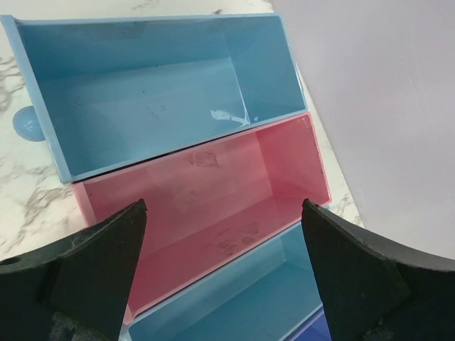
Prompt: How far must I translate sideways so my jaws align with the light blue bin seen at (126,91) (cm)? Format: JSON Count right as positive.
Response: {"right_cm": -7.2}

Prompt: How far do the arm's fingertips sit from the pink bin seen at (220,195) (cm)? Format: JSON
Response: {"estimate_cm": 9.5}

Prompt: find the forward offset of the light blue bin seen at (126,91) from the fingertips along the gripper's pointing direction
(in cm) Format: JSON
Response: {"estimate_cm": 10.0}

